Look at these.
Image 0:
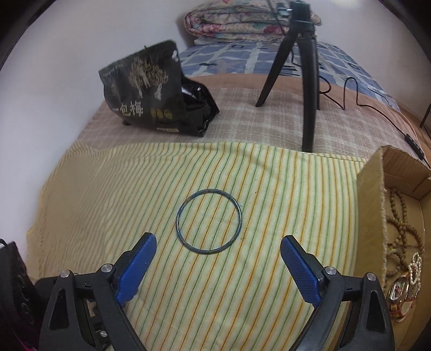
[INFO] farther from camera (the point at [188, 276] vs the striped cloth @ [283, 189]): The striped cloth @ [283, 189]
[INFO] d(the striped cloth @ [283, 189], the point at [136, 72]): 255 mm
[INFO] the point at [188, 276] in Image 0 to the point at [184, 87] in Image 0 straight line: 212 mm
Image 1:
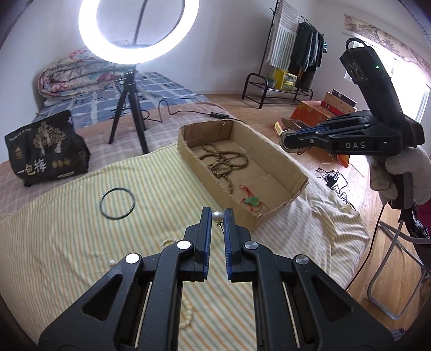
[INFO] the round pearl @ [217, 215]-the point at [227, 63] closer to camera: The round pearl @ [217, 215]
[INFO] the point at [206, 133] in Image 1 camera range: 410 mm
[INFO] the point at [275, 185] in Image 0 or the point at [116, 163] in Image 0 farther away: The point at [116, 163] in Image 0
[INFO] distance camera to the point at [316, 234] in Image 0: 139 mm
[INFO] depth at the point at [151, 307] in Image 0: 129 mm
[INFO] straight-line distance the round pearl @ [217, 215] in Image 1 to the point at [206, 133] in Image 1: 317 mm
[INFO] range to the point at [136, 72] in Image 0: 179 mm
